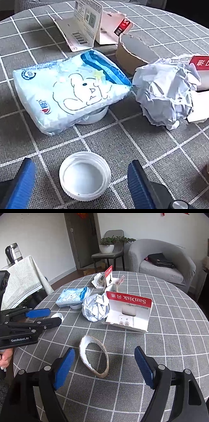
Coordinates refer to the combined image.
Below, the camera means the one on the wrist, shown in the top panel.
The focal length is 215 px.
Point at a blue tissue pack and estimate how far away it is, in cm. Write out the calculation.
Location: (71, 89)
Endpoints: (23, 106), (124, 75)
Size in pixels = sqrt((124 - 23)^2 + (106 - 75)^2) = 106 px
True size ≈ 7.7 cm
Depth = focal length * true size / size in pixels = 215 * 7.7 / 106 = 15.6 cm
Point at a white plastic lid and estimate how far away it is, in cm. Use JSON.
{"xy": [85, 176], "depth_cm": 13.1}
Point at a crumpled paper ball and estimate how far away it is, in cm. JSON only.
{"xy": [165, 92], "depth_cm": 14.6}
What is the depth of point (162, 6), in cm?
133.4
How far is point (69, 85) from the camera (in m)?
0.145
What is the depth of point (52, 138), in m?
0.151
